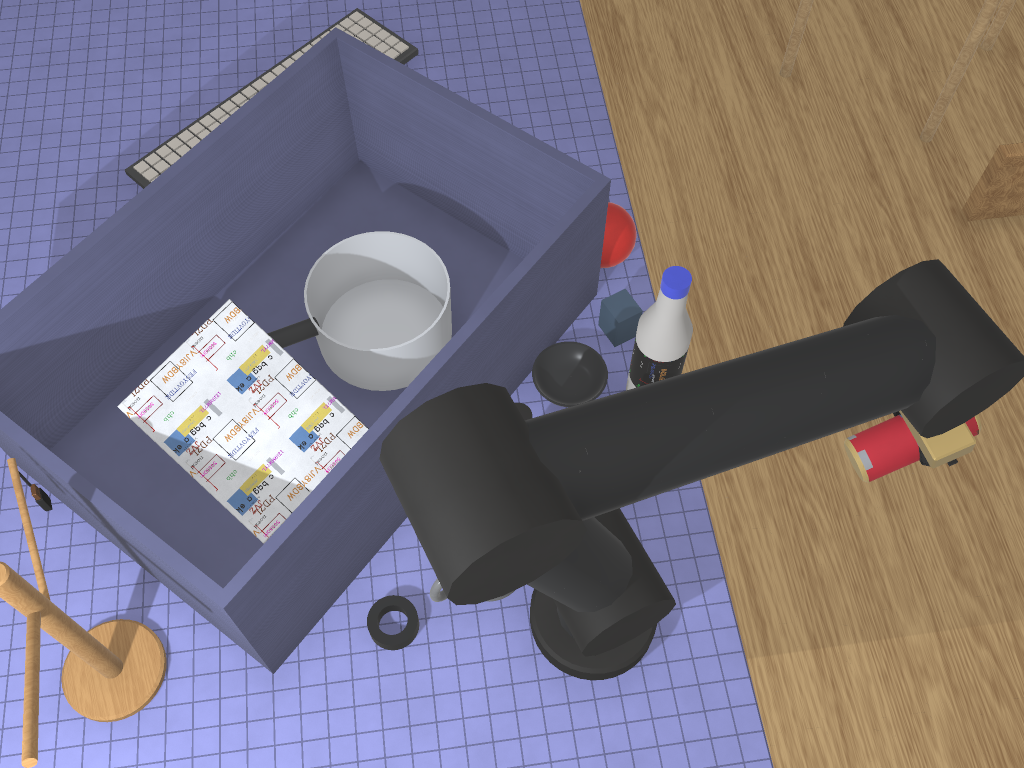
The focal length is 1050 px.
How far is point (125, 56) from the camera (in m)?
1.547
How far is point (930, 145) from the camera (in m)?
2.524
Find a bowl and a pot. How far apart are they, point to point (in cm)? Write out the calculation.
Bowl: pixel (569, 374), depth ≈ 127.1 cm
Pot: pixel (376, 309), depth ≈ 131.5 cm
Difference across the image ≈ 25.4 cm
Depth difference = 131.5 - 127.1 = 4.4 cm
Total distance = √(difference across the image² + depth difference²) = √(25.4² + 4.4²) = 25.8 cm
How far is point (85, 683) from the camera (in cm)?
107.6
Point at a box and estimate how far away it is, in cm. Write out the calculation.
Pixel: (244, 420)
Edges: (191, 474), (296, 361)
Size in pixels = √((296 - 191)² + (474 - 361)²) = 154 px
Actual size ≈ 15.6 cm
Depth = focal length × actual size / size in pixels = 1050 × 15.6 / 154 = 106.4 cm
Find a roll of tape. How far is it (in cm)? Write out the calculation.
Pixel: (385, 608)
Edges: (393, 595), (393, 649)
Size in pixels = 649 - 595 = 54 px
Actual size ≈ 5.6 cm
Depth = focal length × actual size / size in pixels = 1050 × 5.6 / 54 = 108.9 cm
